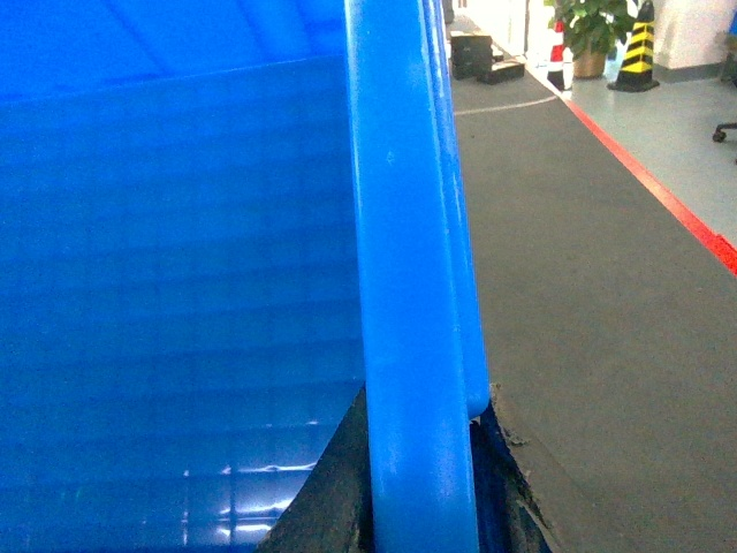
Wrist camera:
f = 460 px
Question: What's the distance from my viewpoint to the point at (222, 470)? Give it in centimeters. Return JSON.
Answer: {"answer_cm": 22.5}

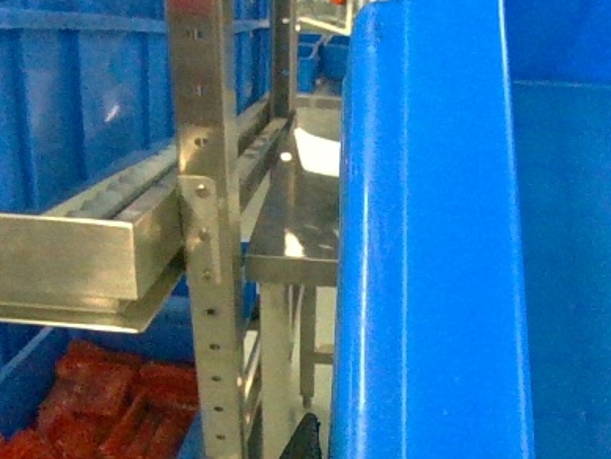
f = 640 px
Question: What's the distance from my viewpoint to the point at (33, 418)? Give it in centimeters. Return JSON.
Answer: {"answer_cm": 106.9}

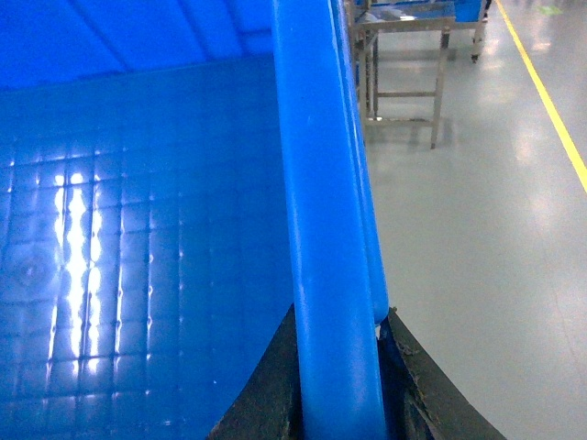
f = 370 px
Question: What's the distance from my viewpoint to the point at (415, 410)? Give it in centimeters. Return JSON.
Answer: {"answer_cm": 6.5}

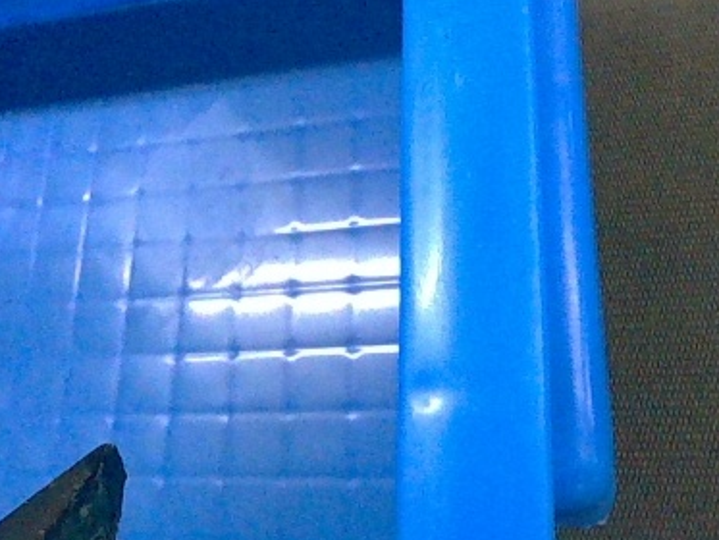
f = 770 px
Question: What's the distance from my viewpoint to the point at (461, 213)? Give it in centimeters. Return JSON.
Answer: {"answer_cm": 8.1}

